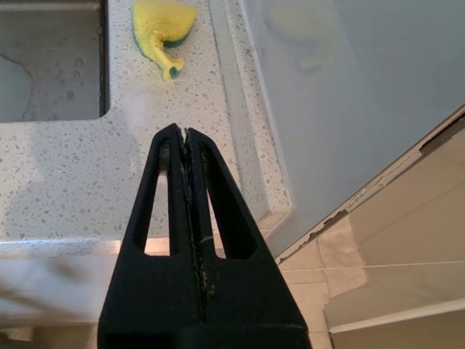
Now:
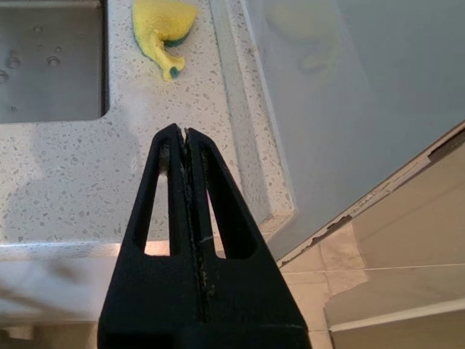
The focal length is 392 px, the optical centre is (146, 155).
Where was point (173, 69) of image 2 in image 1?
[173, 69]
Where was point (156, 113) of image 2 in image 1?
[156, 113]
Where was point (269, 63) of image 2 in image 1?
[267, 63]
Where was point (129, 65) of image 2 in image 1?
[130, 65]
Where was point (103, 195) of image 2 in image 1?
[104, 193]
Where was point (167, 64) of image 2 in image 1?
[167, 64]
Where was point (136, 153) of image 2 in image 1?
[136, 151]
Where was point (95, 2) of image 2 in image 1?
[96, 5]
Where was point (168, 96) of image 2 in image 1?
[168, 96]
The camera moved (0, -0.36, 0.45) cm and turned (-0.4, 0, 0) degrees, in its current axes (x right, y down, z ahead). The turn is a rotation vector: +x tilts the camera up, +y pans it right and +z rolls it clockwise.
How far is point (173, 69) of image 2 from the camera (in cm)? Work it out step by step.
Same point in image 1: (173, 69)
Lens distortion: small
Corrected for the turn = (173, 69) rotated by (0.4, 0, 0) degrees = (173, 66)
Disparity in y = 66 − 69 = -3 px, too small to triangulate
Estimated depth ≈ 33.8 cm
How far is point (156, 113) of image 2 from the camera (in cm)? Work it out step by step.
Same point in image 1: (156, 113)
Lens distortion: small
Corrected for the turn = (156, 113) rotated by (0.4, 0, 0) degrees = (156, 110)
Disparity in y = 110 − 113 = -3 px, too small to triangulate
Estimated depth ≈ 32.9 cm
